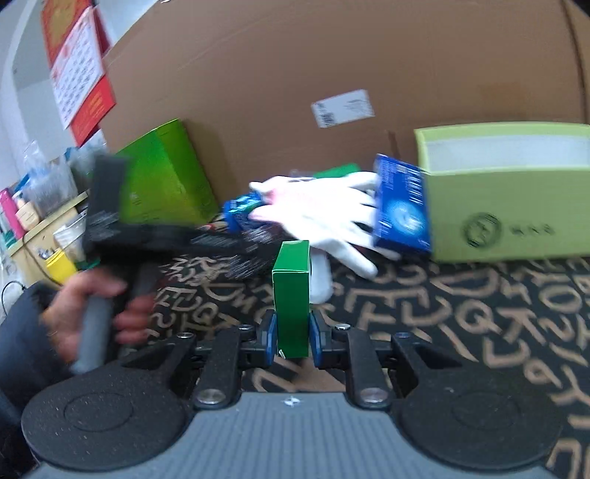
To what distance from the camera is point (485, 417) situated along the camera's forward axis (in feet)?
0.13

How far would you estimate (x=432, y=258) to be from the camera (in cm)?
23.3

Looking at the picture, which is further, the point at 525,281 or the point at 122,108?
the point at 122,108

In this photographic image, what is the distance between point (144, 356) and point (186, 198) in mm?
441

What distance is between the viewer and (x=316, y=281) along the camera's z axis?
0.808ft

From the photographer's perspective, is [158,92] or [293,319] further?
[158,92]

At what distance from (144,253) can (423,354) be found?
0.655 feet

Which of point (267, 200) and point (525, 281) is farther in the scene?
point (267, 200)

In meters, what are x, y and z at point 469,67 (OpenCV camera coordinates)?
(0.230, -0.230, 0.255)

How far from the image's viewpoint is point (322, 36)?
30.3 cm

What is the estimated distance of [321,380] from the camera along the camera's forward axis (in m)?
0.17

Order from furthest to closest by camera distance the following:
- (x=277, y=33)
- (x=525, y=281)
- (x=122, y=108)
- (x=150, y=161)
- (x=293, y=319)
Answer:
1. (x=122, y=108)
2. (x=150, y=161)
3. (x=277, y=33)
4. (x=525, y=281)
5. (x=293, y=319)

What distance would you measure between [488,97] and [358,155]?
0.719 feet

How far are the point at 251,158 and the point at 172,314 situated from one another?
294mm

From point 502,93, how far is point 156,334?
21.03 inches

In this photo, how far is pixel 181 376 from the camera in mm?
68

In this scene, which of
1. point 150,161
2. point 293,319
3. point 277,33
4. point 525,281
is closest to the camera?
point 293,319

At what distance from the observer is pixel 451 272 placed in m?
0.22

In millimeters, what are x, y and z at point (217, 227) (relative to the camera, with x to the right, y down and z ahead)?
(-138, -22, 481)

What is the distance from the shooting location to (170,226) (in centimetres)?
18.7

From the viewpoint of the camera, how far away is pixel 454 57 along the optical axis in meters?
0.26

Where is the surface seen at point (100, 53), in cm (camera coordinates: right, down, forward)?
(-47.0, -46.0, 42.2)

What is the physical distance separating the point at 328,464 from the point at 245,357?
5.8 centimetres
